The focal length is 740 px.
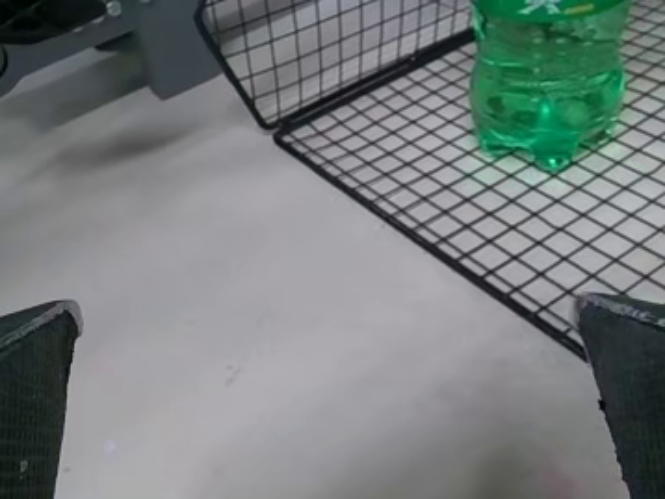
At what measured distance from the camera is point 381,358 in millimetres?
246

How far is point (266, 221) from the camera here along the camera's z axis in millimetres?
309

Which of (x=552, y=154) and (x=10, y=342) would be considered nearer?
(x=10, y=342)

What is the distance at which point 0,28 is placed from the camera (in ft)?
0.84

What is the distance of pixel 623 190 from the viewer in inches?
11.88

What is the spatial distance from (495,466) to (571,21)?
0.17 metres

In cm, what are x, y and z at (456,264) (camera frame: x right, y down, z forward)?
(4.5, 0.6, 27.6)

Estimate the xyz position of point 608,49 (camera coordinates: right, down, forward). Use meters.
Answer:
(0.106, -0.078, 0.295)

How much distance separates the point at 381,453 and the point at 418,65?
9.65 inches

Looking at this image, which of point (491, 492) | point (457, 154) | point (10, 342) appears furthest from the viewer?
point (457, 154)

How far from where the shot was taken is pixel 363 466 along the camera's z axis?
21.4 centimetres

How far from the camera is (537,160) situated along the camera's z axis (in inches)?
12.63

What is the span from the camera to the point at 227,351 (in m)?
0.25

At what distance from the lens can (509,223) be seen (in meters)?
0.29

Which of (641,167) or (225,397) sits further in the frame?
(641,167)

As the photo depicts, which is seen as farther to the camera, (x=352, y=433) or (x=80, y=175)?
(x=80, y=175)

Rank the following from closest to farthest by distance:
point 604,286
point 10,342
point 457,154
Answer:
point 10,342
point 604,286
point 457,154

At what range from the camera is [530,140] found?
1.035 ft

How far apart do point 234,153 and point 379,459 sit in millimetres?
187

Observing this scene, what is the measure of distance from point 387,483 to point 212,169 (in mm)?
186

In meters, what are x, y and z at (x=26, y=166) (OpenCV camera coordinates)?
(-0.157, -0.043, 0.366)

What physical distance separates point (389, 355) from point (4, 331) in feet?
0.58

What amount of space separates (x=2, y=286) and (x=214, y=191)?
10.0cm
